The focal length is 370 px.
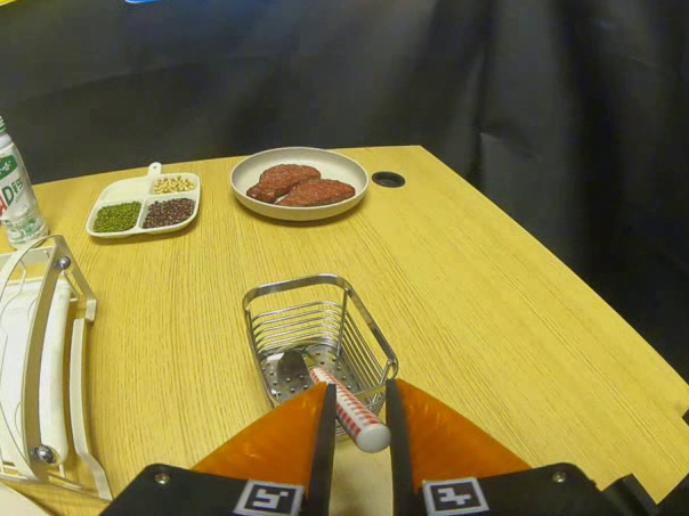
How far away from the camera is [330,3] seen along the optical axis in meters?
0.639

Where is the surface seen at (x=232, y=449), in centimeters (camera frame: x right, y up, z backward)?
(-3.4, -6.5, -9.3)

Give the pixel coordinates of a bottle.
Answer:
(8, 181)

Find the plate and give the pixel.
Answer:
[7,512]

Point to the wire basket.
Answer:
(318, 335)

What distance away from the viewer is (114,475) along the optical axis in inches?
7.40

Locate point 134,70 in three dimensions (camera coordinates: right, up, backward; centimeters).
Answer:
(-43.3, 42.6, -57.4)

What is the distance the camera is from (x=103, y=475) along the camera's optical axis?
0.181 m

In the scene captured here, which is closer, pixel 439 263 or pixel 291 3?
pixel 439 263

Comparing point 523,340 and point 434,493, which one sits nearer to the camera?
point 434,493

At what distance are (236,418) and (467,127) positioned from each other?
3.190 ft

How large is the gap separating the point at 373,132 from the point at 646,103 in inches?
26.15

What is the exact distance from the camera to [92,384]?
0.251m

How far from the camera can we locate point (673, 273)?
0.582m

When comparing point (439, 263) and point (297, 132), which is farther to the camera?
point (297, 132)

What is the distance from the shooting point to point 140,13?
0.497 m

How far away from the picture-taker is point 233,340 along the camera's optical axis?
1.037 feet

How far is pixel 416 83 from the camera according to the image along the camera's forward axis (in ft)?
2.701

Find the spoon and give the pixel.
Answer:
[346, 407]

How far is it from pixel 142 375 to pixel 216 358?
2.75 inches

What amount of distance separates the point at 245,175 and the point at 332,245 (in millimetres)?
209
